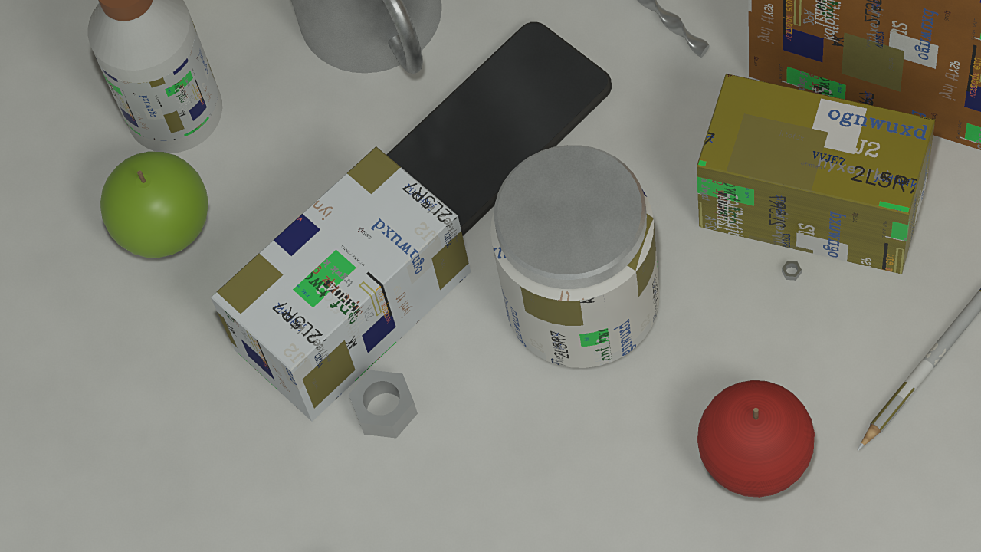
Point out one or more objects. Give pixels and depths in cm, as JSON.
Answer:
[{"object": "jar", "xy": [576, 256], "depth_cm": 127.9}]

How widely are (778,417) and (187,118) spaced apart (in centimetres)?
39.5

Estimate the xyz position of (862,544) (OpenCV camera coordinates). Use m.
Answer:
(0.199, 0.143, 1.312)

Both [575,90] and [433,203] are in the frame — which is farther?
[575,90]

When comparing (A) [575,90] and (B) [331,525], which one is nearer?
(B) [331,525]

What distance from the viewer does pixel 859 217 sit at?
1.33 meters

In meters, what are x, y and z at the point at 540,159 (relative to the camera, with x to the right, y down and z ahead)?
(0.027, -0.062, 1.306)

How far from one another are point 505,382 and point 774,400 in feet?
0.53

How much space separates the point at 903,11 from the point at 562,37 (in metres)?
0.24

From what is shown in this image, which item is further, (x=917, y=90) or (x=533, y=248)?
(x=917, y=90)

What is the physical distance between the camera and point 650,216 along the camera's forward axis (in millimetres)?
1306

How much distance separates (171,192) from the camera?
4.554ft

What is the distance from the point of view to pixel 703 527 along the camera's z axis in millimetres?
1325

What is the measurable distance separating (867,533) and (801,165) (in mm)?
202

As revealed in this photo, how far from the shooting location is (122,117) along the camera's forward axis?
147.5cm

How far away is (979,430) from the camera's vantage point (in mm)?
1334

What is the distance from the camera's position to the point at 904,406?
1.34 m

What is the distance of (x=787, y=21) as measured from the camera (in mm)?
1373
